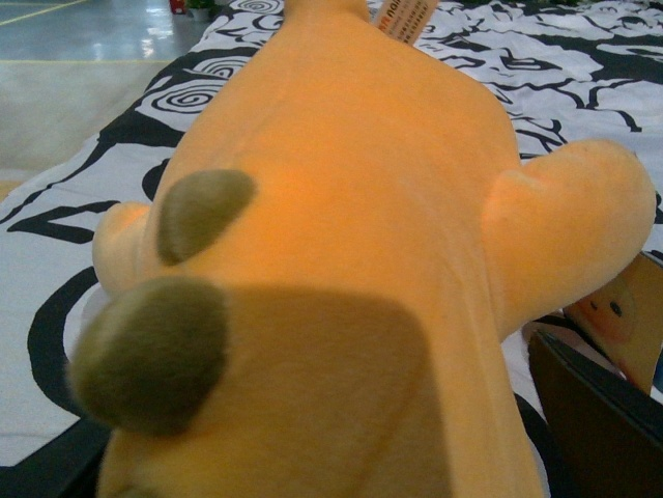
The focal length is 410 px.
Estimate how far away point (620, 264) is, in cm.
11.8
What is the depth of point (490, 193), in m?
0.11
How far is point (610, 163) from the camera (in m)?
0.12
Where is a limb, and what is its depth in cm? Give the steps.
Location: (580, 218)
Edges: (530, 162), (592, 291)
Size in the image = sqrt((592 - 530)**2 + (291 - 162)**2) = 143 px
Physical size ~ 4.1 cm
Depth = focal length * physical size / size in the image = 410 * 4.1 / 143 = 11.8 cm
